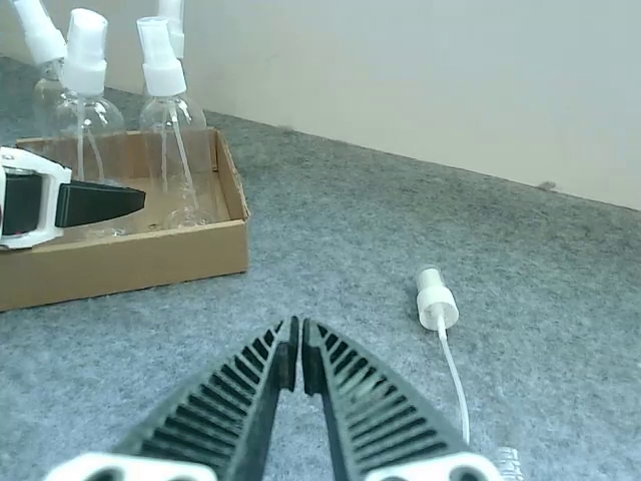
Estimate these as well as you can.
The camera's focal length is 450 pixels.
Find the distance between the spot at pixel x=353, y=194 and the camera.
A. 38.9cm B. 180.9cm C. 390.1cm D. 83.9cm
A
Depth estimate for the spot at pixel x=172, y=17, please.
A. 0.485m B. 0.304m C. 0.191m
B
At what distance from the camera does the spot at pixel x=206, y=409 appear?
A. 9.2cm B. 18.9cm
A
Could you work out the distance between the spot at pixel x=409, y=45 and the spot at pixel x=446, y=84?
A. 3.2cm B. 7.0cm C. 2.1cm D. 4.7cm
D
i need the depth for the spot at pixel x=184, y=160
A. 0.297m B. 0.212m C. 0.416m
A
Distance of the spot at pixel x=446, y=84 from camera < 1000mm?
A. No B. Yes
B
